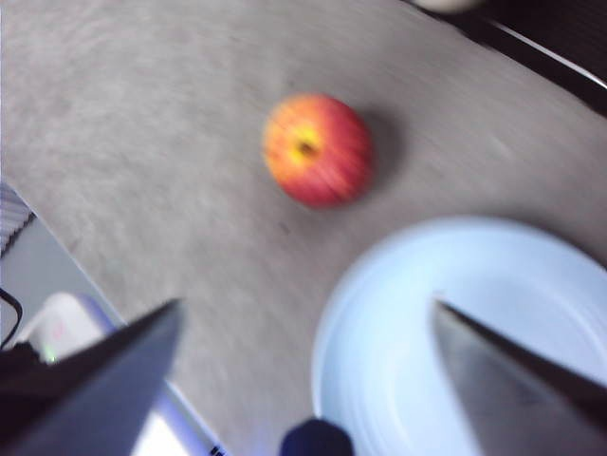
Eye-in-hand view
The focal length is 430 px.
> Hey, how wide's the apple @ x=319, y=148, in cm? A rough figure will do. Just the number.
8
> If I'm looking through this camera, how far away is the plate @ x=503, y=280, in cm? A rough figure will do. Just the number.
27
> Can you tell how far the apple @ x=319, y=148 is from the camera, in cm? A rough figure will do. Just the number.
28
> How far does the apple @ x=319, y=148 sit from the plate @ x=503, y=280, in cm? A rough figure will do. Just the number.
14
